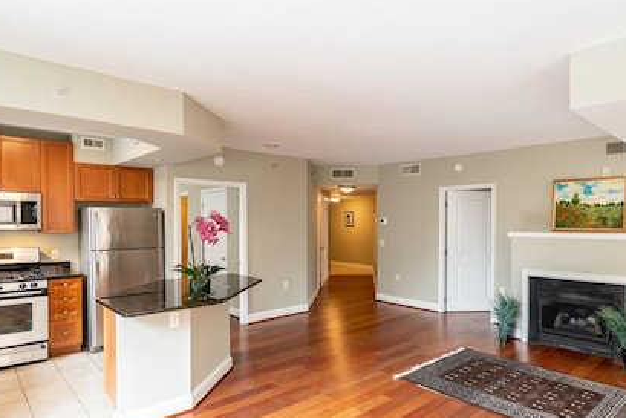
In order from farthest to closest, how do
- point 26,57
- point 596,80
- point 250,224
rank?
point 250,224
point 26,57
point 596,80

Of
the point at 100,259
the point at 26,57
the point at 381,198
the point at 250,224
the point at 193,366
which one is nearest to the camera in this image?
the point at 26,57

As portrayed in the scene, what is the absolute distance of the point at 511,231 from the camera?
511 cm

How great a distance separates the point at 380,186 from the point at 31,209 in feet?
15.8

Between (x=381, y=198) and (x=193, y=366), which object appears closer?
(x=193, y=366)

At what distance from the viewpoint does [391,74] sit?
2.74m

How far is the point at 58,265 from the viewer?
17.0 ft

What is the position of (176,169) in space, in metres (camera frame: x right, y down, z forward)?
(-1.61, -0.48, 5.24)

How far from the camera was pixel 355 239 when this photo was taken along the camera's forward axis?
11579 millimetres

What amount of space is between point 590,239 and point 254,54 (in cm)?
401

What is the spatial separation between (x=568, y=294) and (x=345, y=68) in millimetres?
3675

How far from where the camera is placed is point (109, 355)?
3.33 metres

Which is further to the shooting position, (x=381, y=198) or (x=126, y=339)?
(x=381, y=198)

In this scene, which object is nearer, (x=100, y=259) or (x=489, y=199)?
(x=100, y=259)

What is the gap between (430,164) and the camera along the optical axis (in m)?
6.34

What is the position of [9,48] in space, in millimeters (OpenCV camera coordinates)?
(-1746, -943, 2684)

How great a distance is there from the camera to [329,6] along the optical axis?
193 centimetres

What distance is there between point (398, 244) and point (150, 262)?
12.5 ft

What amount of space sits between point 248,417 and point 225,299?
2.92ft

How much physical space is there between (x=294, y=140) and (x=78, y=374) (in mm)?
3262

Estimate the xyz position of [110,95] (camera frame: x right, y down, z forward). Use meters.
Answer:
(-1.37, -0.78, 3.05)

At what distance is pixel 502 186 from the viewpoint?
17.6ft

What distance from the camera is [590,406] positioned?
2.84m
